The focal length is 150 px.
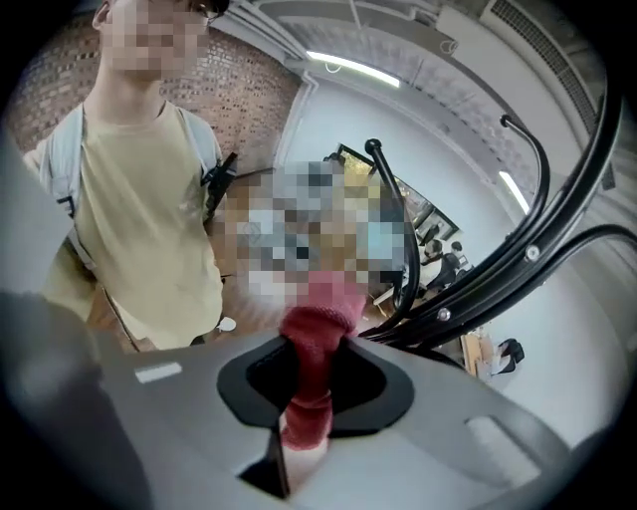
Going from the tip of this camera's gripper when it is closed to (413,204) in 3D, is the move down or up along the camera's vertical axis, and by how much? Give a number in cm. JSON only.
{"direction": "up", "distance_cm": 108.2}

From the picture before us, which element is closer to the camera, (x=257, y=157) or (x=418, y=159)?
(x=418, y=159)

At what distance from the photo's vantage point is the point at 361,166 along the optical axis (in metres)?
2.962

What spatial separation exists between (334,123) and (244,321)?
363.5 centimetres

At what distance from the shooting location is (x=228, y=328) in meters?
1.139

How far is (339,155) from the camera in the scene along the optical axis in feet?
8.466

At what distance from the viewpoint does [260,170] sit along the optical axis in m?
3.150

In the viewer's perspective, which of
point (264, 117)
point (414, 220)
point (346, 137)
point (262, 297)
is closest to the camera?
point (262, 297)

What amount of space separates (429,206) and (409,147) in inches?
52.38

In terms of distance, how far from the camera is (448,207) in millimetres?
2566

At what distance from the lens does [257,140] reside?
244.7 centimetres

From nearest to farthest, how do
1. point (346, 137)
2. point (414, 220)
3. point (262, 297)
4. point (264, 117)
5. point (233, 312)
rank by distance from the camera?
point (233, 312) → point (262, 297) → point (264, 117) → point (346, 137) → point (414, 220)

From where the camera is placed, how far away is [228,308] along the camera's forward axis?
1267 millimetres

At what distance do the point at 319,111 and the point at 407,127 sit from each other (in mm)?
1756

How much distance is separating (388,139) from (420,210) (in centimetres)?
167.3

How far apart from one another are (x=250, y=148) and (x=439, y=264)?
364.3 centimetres

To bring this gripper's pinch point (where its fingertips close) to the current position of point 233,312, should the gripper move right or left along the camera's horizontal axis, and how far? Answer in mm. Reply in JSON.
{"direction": "left", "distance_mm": 824}

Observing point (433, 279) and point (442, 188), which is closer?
point (433, 279)

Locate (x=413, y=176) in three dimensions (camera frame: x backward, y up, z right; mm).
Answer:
(-2569, 1498, 1898)

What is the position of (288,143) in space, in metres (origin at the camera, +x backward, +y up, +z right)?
(-3.012, 2.478, -0.736)

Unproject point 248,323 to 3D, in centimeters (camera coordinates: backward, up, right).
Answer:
(-125.8, -68.7, -67.7)

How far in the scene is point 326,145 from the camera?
2.844 meters

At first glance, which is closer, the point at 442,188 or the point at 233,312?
the point at 233,312

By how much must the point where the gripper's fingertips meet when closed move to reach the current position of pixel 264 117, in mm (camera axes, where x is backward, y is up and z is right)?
(-2039, 2545, -1029)

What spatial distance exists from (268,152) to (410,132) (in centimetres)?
298.2

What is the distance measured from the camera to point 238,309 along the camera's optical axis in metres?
1.308

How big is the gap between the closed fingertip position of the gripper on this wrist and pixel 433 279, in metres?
2.144
